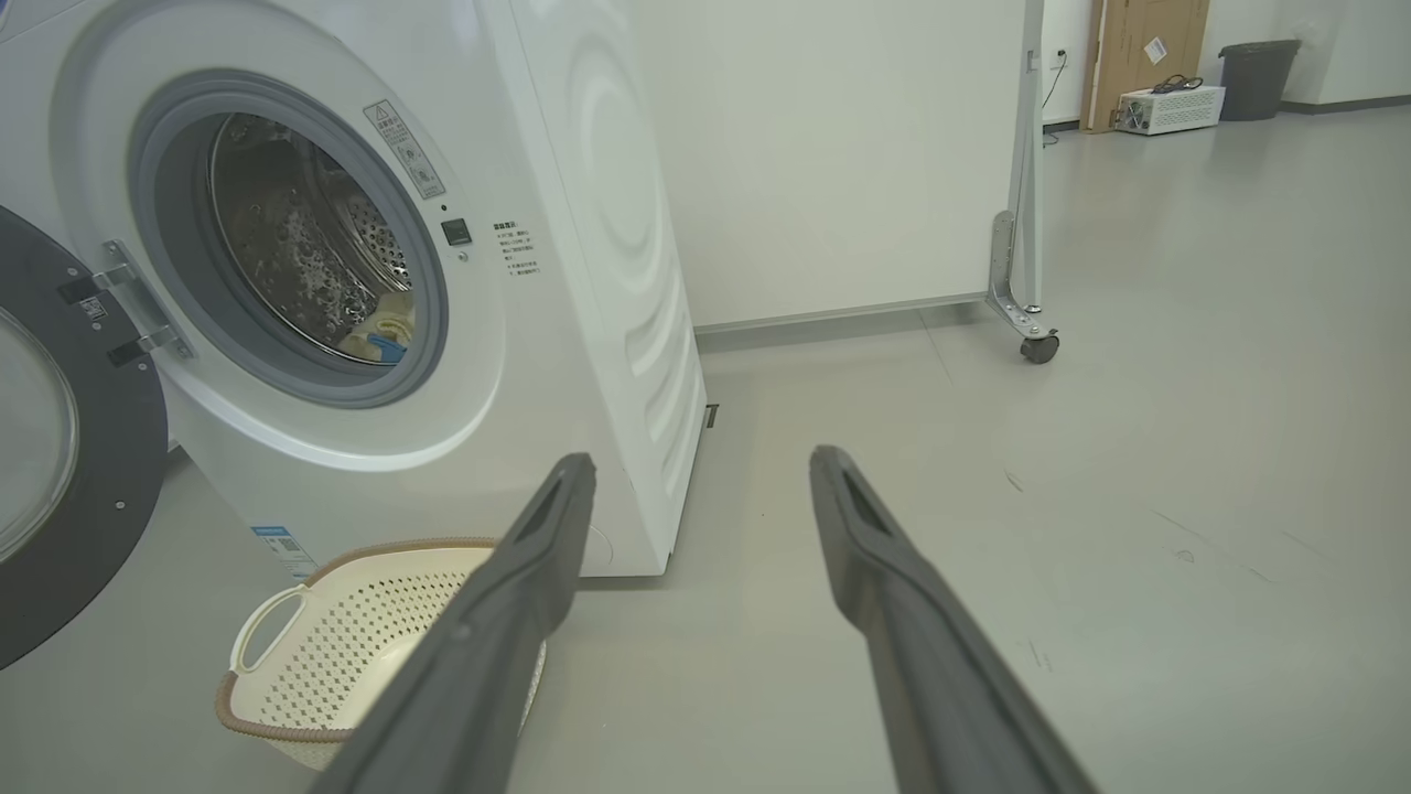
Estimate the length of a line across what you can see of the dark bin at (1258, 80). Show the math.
Real span ≈ 27.4 cm
Opposite edges: (1221, 81), (1287, 80)
Span in the image = √((1287 - 1221)² + (81 - 80)²) = 66 px
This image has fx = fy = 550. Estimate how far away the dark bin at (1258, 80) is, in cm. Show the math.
Depth = focal length × real span / span in the image = 550 × 27.4 / 66 = 228.3 cm
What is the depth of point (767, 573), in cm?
69.0
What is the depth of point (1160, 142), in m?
2.218
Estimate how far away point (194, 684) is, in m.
0.684
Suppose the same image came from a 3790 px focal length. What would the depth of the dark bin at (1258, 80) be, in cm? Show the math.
Depth = focal length × real span / span in the image = 3790 × 27.4 / 66 = 1573.4 cm
